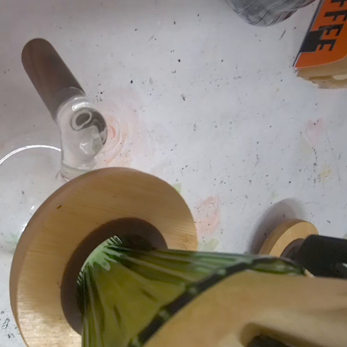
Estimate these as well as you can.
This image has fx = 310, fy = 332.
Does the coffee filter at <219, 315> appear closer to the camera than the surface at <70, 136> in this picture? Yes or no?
Yes.
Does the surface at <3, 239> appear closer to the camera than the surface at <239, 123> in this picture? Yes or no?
Yes.
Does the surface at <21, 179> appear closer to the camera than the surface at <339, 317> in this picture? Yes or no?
No.
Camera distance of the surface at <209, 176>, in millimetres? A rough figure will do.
About 356 millimetres from the camera.
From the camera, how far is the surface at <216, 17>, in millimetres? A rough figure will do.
Estimated at 319 millimetres.
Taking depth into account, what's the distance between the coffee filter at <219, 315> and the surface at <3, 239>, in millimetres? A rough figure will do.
Close to 199 millimetres.
